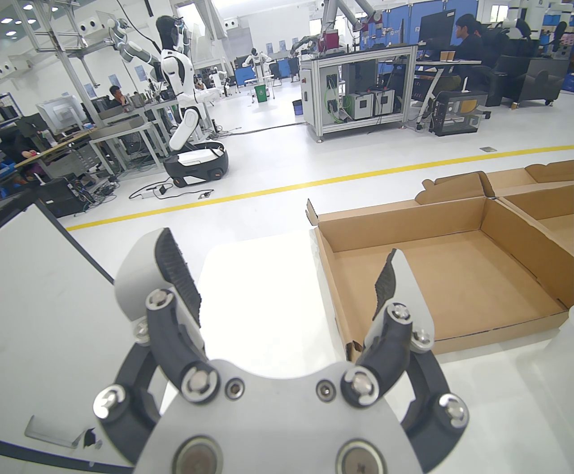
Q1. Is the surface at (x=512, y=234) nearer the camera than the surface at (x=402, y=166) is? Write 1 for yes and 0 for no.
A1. 1

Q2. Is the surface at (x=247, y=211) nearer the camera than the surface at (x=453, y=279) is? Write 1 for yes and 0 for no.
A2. 0

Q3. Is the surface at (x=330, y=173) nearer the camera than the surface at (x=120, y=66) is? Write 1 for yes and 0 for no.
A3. 1

